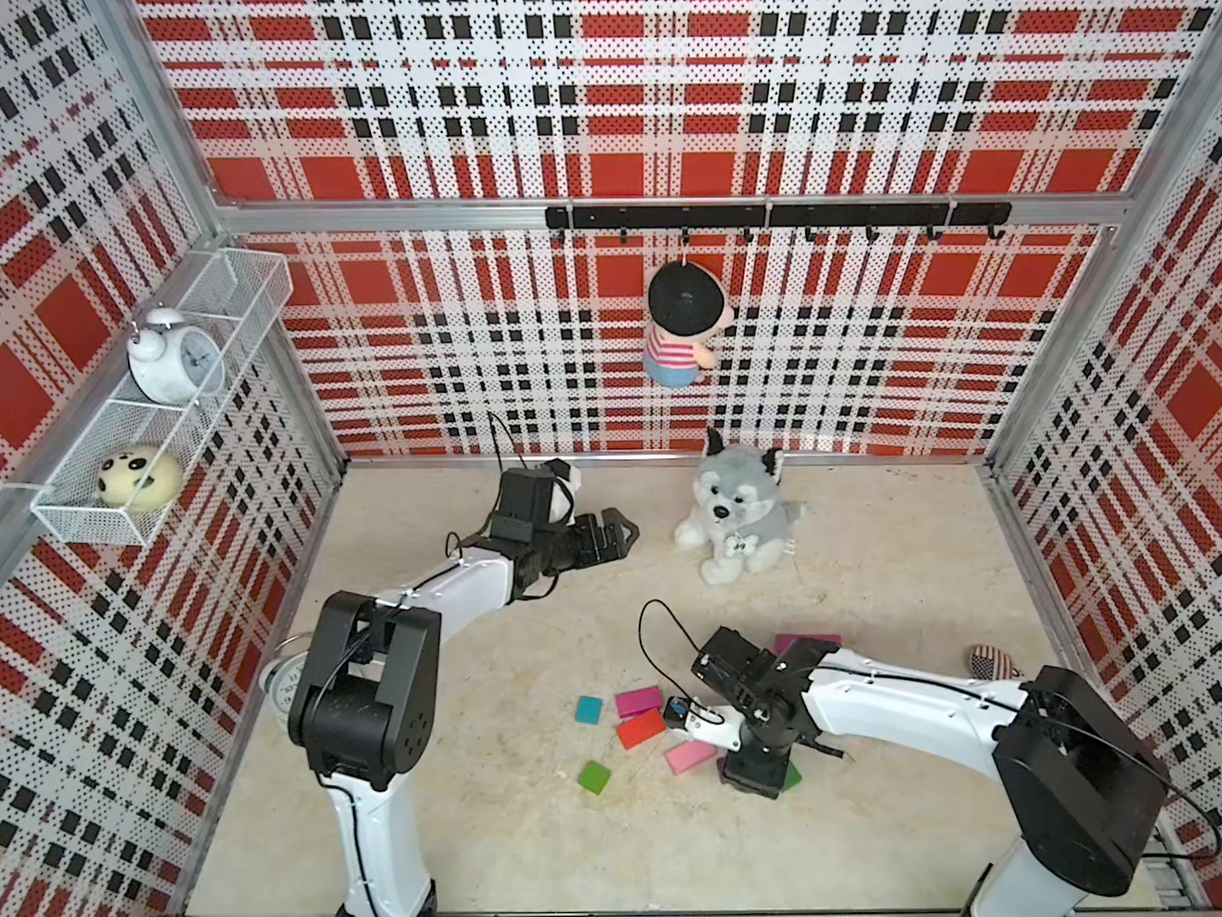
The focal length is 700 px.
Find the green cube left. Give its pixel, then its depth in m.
(597, 778), 0.884 m
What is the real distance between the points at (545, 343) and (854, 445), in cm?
58.6
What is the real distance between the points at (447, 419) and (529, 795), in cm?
66.2
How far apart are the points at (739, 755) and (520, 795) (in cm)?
28.5
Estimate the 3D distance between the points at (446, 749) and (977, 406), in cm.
101.2
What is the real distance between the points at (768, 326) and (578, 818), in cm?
76.2
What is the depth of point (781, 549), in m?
1.08
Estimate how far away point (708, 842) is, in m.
0.84
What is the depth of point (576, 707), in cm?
94.1
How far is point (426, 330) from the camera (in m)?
1.08
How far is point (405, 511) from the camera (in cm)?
117.9
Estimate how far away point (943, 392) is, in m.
1.18
